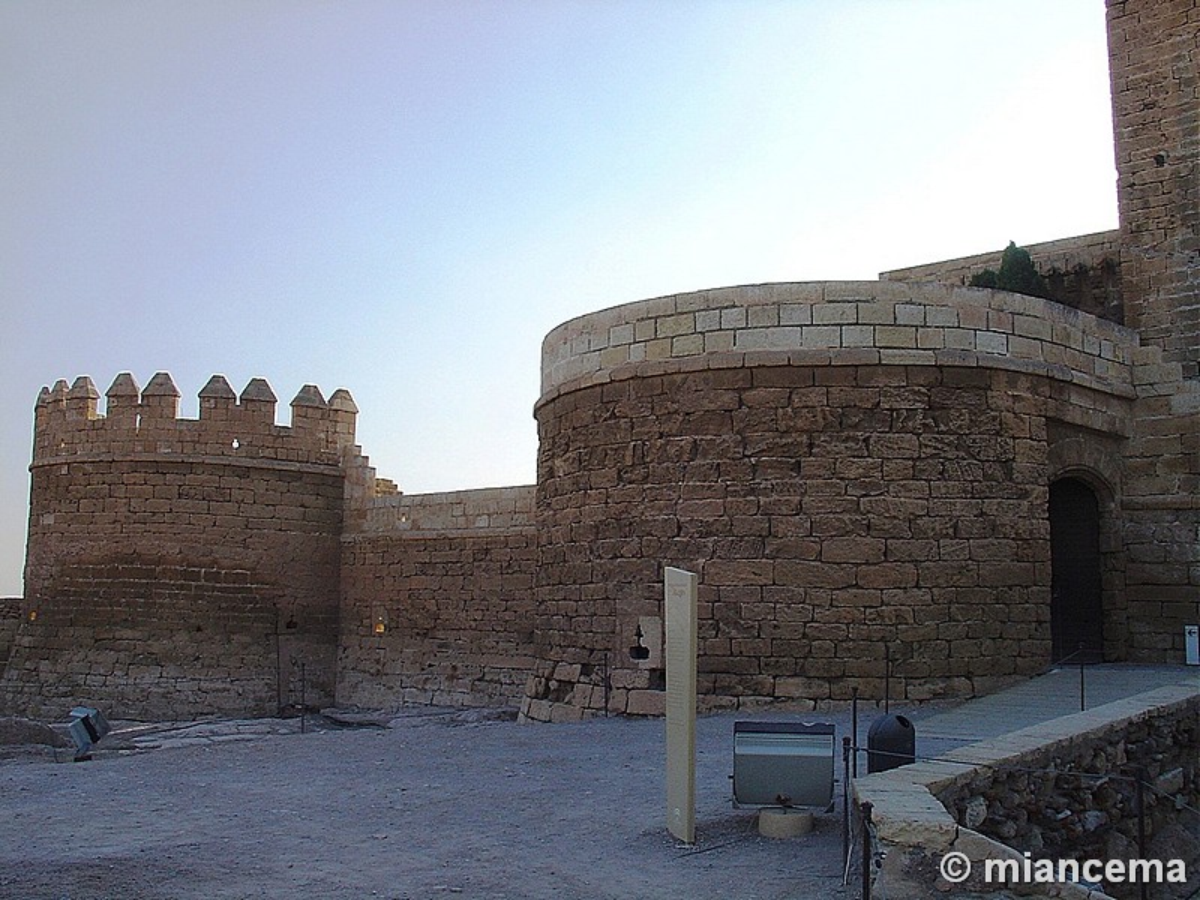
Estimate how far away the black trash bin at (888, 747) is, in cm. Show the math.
Edge pixels: (890, 714), (890, 769)
Real span ≈ 30.9 cm
Apparent span = 769 - 714 = 55 px
Focal length ≈ 1200 px
Depth = focal length · real span / apparent span = 1200 · 30.9 / 55 = 674.2 cm
